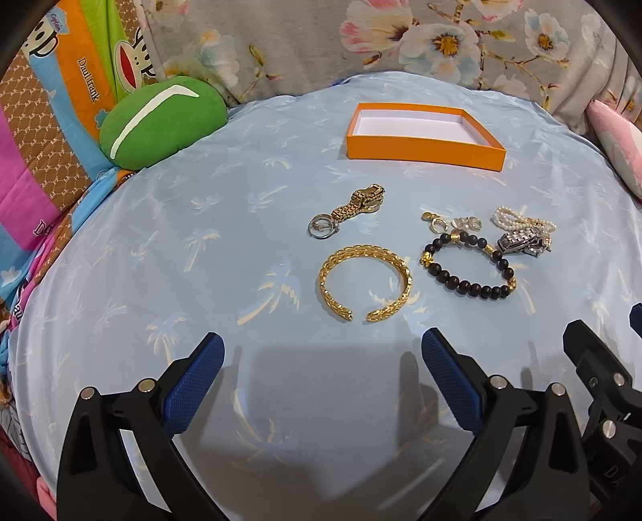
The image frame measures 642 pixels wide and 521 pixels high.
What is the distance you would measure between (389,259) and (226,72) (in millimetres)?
670

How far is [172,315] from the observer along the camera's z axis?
0.16 m

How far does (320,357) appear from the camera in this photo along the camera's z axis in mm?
129

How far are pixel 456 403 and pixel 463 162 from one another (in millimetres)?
280

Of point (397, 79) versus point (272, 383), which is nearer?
point (272, 383)

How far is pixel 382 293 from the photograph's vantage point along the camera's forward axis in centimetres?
15.2

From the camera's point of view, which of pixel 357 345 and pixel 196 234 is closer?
pixel 357 345

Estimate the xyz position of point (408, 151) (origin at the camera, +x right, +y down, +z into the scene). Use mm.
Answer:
(105, -131, 263)

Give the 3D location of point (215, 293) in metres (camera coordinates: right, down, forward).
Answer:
(-0.078, 0.024, 0.170)

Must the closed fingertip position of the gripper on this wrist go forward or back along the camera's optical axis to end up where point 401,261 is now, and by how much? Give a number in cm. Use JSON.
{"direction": "forward", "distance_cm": 2.7}

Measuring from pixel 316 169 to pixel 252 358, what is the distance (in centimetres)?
22.3

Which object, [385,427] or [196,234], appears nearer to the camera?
[385,427]

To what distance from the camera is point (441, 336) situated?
0.10 metres

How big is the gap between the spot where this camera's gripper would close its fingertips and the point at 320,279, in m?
0.04

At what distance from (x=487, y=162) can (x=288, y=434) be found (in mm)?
337

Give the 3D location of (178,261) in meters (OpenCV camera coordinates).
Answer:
(-0.131, 0.001, 0.200)

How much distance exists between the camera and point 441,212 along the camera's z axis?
0.20 metres

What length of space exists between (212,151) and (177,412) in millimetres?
453

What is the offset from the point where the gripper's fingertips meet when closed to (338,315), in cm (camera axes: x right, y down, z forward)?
(1.1, -0.2, 1.6)

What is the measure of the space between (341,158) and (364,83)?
13.87 inches

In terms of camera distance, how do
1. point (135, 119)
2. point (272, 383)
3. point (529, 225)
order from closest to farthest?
1. point (272, 383)
2. point (529, 225)
3. point (135, 119)

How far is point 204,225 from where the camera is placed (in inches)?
9.13

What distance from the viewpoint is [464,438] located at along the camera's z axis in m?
0.08

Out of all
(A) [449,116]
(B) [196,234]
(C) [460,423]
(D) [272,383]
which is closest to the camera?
(C) [460,423]

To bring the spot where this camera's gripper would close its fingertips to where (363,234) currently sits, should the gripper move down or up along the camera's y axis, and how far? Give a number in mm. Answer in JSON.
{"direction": "up", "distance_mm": 55}

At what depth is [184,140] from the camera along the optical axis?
0.48m

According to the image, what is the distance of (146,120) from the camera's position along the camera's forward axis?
1.359 ft
